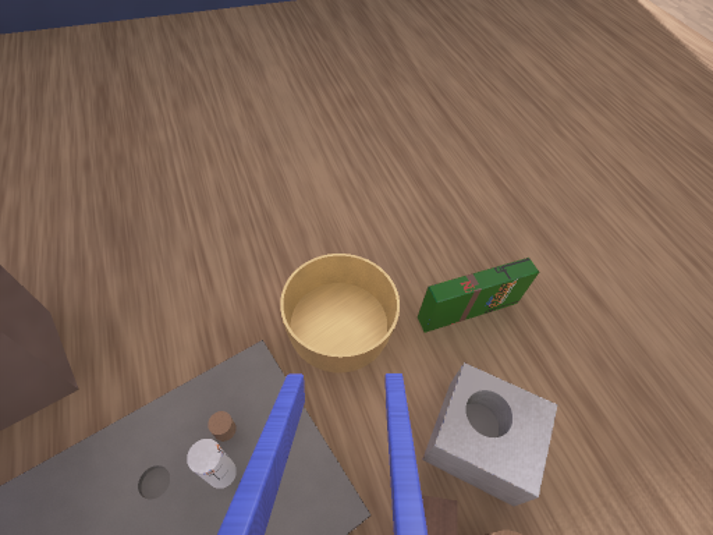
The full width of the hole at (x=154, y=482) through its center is 0.7 in.
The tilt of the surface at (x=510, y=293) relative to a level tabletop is 90°.
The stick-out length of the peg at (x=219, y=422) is 0.6 in.
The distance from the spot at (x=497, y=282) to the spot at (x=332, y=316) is 5.1 in.
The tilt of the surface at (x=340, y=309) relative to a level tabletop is 0°.
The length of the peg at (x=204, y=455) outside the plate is 2.0 in.
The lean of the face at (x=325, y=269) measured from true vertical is 5°.
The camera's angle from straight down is 35°.
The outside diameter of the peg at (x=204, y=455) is 0.7 in.
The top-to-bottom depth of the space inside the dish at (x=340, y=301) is 1.3 in.
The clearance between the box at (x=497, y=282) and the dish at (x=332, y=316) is 0.8 in.
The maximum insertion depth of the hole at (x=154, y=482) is 0.2 in.
